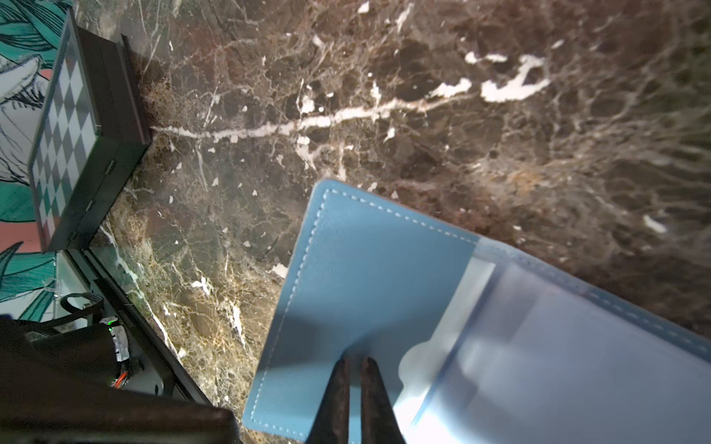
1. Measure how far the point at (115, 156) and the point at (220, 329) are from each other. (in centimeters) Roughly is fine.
19 cm
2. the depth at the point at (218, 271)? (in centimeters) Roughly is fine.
19 cm
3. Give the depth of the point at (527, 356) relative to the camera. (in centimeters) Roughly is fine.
8 cm
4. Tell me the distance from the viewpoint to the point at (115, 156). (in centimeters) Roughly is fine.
23 cm
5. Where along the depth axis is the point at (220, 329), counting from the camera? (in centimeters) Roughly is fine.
19 cm
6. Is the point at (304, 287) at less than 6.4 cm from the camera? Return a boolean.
false
